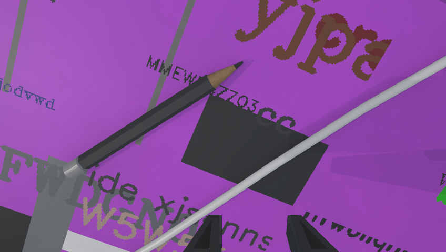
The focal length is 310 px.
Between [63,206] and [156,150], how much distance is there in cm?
6.6

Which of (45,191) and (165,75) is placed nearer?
(165,75)

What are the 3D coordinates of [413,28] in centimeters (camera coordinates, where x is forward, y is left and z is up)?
(14.3, -8.8, 4.5)

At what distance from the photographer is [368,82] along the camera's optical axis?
15.1 cm

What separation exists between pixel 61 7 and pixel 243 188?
0.126m

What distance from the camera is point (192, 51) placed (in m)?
0.147

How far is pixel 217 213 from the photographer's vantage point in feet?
0.581

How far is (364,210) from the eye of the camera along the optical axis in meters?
0.176

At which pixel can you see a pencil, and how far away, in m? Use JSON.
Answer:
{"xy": [148, 121], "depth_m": 0.150}

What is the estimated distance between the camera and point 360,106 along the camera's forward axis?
152 mm

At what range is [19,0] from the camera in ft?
0.461

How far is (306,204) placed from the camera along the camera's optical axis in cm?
17.5

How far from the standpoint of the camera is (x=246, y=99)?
0.508 feet

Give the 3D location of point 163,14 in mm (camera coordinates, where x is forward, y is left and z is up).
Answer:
(142, 27, 52)

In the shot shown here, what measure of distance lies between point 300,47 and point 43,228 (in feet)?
0.581

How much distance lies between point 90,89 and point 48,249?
0.352 feet
